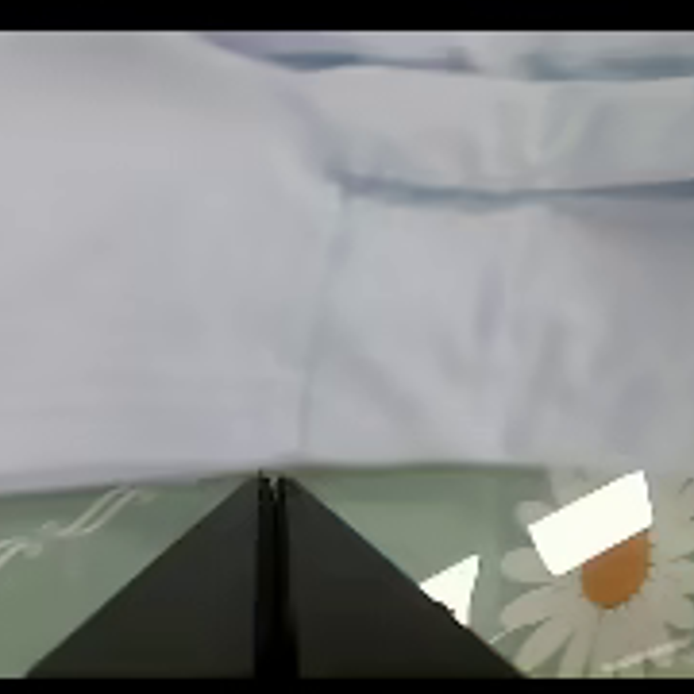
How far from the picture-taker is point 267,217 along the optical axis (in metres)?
0.292

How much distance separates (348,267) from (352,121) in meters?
0.047

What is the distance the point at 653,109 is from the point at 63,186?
23.4 cm

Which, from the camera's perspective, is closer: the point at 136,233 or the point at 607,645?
the point at 136,233

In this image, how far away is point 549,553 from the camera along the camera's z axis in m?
0.364

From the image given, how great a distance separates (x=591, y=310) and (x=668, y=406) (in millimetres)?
60

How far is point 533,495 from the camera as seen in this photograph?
14.09 inches

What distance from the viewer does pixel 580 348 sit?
0.364m

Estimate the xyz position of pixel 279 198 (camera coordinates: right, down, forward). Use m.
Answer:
(-0.021, -0.047, 0.293)

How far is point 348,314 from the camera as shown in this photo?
311 millimetres

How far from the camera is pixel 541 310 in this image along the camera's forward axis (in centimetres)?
35.3

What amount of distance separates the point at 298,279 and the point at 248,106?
5.6 centimetres

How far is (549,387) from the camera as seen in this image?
0.358 meters

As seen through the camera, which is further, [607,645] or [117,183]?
[607,645]

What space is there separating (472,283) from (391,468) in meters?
0.072

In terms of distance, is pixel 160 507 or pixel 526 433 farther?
pixel 526 433

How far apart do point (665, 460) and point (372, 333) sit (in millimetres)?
154

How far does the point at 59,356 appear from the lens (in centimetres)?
26.3

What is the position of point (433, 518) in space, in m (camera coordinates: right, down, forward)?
(0.031, 0.062, 0.335)

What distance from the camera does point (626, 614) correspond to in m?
0.388

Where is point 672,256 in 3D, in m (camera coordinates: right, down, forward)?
(0.132, -0.037, 0.385)
